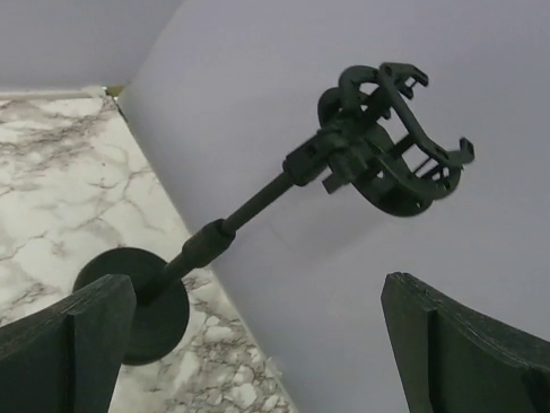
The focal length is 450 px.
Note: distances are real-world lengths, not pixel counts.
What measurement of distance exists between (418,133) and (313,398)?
0.35m

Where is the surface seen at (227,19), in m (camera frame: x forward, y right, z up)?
(0.456, -0.048, 0.189)

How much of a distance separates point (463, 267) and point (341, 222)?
11.8 cm

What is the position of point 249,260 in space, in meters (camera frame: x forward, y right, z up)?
(0.511, -0.030, -0.062)

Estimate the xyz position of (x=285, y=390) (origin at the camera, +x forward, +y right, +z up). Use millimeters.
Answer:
(487, 11, -207)

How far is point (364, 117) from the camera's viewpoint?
0.931 feet

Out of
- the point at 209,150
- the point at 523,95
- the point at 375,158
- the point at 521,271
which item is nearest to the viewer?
the point at 375,158

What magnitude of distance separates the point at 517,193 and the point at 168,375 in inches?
13.08

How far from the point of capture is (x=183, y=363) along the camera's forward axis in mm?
410

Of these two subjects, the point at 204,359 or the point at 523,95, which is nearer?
the point at 523,95

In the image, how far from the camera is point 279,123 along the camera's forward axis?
44.8 cm

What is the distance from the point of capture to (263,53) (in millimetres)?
440

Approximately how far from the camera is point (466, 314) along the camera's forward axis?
10.0cm

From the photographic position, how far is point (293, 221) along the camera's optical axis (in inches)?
18.33

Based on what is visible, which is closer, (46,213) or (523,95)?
(523,95)

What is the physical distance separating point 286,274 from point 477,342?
16.03 inches

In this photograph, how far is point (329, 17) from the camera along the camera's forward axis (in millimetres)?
396

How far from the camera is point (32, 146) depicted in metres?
0.42

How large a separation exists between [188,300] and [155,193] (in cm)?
13.3

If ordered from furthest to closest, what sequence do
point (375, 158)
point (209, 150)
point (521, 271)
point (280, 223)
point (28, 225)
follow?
1. point (209, 150)
2. point (280, 223)
3. point (28, 225)
4. point (521, 271)
5. point (375, 158)

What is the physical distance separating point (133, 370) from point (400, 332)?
12.30 inches

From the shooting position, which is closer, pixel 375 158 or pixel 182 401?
pixel 375 158

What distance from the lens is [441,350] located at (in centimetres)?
9.7
